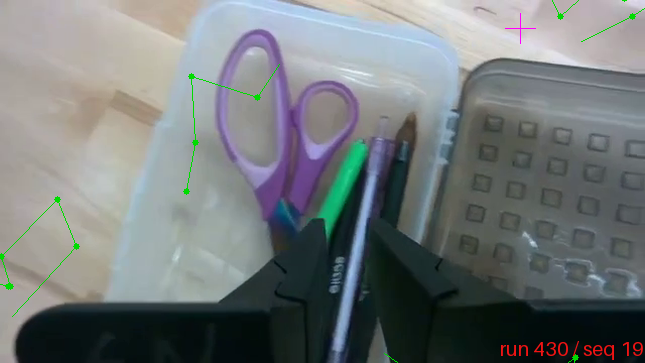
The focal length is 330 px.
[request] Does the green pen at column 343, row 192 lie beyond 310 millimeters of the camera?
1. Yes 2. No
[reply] 2
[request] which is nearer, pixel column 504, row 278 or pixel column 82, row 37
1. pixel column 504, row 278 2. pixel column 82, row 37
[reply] 1
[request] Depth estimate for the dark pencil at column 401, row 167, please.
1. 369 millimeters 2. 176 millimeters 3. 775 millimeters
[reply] 2
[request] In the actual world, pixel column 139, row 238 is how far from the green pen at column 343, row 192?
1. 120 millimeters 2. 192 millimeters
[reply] 1
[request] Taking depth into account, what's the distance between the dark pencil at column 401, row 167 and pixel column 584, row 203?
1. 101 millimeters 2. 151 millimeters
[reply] 1
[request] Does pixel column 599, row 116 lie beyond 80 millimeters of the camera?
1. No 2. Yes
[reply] 2
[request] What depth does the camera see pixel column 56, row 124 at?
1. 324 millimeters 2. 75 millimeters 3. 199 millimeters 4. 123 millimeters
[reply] 3
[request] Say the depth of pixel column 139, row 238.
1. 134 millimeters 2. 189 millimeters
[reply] 2
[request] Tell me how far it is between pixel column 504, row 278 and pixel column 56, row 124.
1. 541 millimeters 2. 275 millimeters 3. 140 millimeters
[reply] 2
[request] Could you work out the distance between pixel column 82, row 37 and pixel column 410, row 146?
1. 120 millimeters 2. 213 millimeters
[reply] 2
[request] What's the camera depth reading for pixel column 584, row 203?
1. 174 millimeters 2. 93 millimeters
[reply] 1
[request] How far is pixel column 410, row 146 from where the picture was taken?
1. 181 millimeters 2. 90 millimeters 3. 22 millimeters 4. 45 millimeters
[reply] 1
